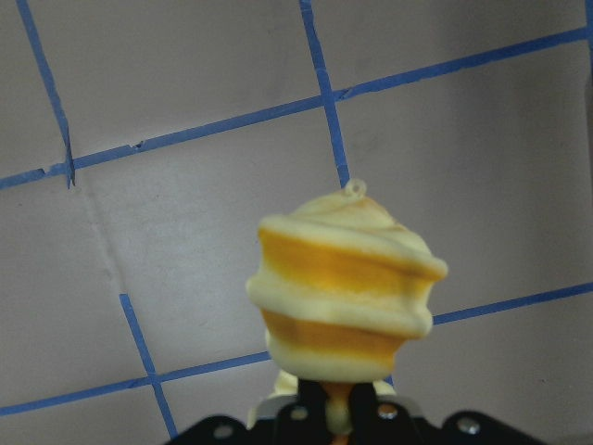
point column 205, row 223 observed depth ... 422 millimeters.
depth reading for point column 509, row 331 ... 441 millimeters.
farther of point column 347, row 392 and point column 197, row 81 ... Point column 197, row 81.
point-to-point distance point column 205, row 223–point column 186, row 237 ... 24 millimeters.
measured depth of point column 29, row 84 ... 394 millimeters.
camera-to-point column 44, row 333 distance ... 454 millimeters.
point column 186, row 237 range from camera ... 426 millimeters.
